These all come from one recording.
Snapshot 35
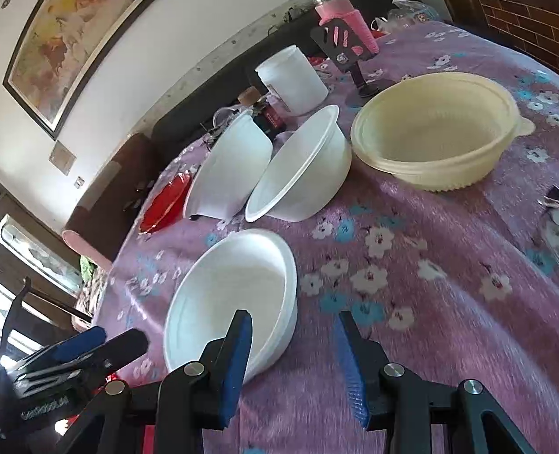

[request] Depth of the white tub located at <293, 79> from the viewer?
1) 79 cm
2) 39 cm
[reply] 2)
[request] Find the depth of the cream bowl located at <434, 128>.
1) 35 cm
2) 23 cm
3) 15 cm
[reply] 2)
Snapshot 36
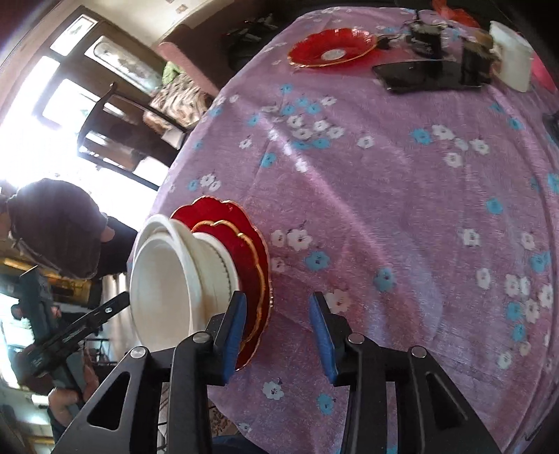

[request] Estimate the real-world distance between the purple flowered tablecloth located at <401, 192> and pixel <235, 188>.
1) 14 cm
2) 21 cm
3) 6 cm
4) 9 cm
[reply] 2)
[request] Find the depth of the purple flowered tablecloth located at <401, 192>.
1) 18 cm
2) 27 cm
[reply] 1)
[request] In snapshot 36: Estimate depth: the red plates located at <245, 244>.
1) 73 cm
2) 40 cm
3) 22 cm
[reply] 3)
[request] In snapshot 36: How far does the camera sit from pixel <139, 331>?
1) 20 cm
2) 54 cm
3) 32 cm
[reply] 1)
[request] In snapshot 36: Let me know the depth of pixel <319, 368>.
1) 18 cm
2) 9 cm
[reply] 1)
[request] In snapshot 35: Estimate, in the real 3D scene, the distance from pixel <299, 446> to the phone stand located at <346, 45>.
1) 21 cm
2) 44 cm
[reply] 2)
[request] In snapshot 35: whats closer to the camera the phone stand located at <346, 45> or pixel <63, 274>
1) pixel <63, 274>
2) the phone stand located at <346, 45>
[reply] 2)
